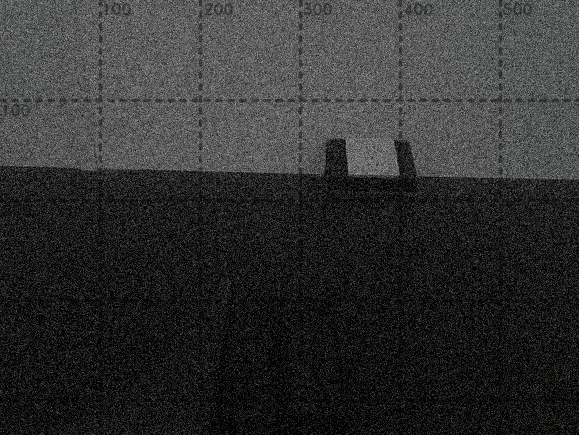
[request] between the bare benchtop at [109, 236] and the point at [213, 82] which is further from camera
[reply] The point at [213, 82].
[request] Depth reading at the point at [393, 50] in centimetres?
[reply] 73.3 centimetres.
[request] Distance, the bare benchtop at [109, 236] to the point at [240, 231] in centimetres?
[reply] 16.4 centimetres.
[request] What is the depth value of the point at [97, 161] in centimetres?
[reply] 80.8 centimetres.
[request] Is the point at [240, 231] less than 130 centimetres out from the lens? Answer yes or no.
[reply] Yes.
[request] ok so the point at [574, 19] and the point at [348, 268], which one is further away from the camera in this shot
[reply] The point at [574, 19].
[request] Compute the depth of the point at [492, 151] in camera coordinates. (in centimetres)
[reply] 79.8 centimetres.
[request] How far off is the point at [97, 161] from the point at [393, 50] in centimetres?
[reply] 54.9 centimetres.
